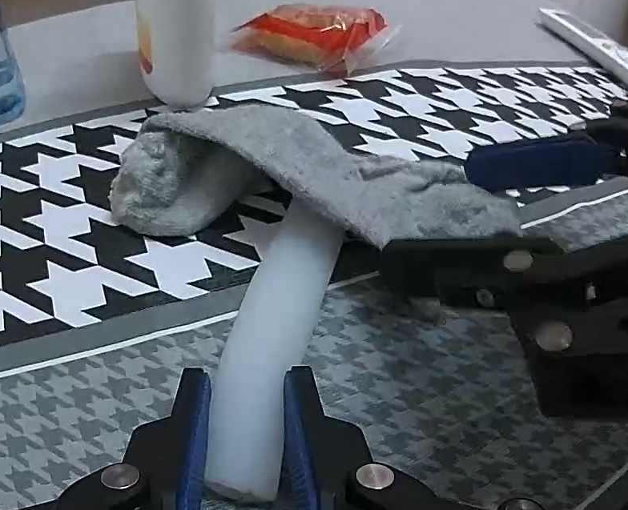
distance camera to the white foam stick at (280, 307) (inches) ... 5.6
camera depth of the houndstooth table cloth at (50, 250) (inches) ... 6.3
pixel (453, 410) distance from viewpoint (inches) ... 5.5
the red snack packet at (309, 24) or the sock at (322, 171) in front ... sock
pixel (385, 365) distance from viewpoint (inches) ... 5.8
pixel (605, 324) depth from viewpoint (inches) ... 3.1
the red snack packet at (309, 24) to the white foam stick at (280, 307) straight line (inches) ... 7.4
closer: pixel (333, 63) or pixel (87, 309) ... pixel (87, 309)
